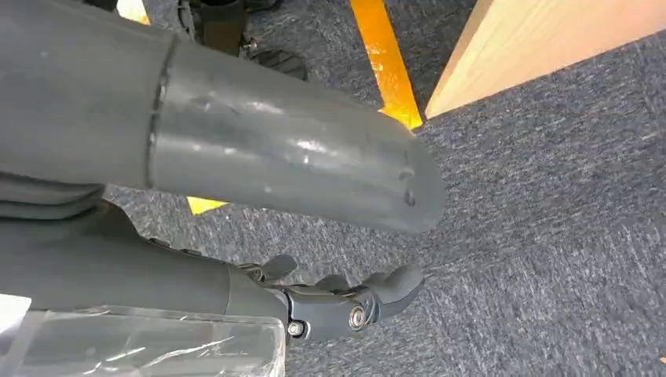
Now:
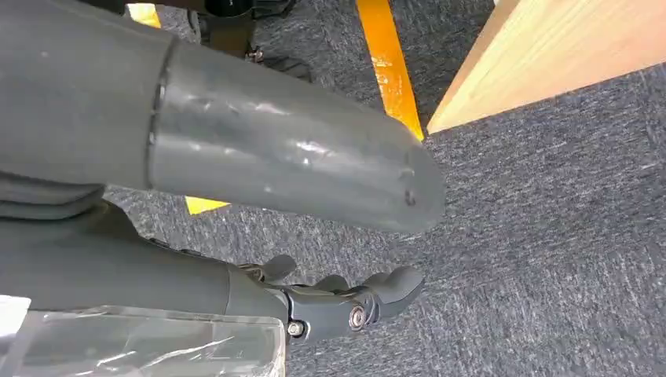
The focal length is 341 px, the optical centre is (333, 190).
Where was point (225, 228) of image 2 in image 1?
[229, 225]
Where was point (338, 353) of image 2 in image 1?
[350, 343]
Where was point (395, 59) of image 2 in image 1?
[389, 46]
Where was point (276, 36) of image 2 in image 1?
[268, 30]
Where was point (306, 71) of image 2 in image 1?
[301, 64]
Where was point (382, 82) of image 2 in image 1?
[377, 70]
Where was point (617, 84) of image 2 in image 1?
[612, 57]
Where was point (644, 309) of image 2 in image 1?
[652, 279]
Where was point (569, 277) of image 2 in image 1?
[576, 253]
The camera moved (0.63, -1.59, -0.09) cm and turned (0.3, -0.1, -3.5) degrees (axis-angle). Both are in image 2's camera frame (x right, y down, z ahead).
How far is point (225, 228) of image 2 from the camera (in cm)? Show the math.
In image 1: (229, 225)
Lens distortion: small
With the camera's turn undone = (229, 225) rotated by (-0.3, 0.1, 3.5) degrees = (228, 220)
Shift in y = 220 - 228 = -8 px, too small to triangulate
Estimated depth ≈ 76.5 cm
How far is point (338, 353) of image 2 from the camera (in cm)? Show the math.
In image 1: (350, 343)
Lens distortion: small
With the camera's turn undone = (350, 343) rotated by (-0.3, 0.1, 3.5) degrees = (341, 346)
Shift in y = 346 - 353 = -7 px, too small to triangulate
Estimated depth ≈ 73.4 cm
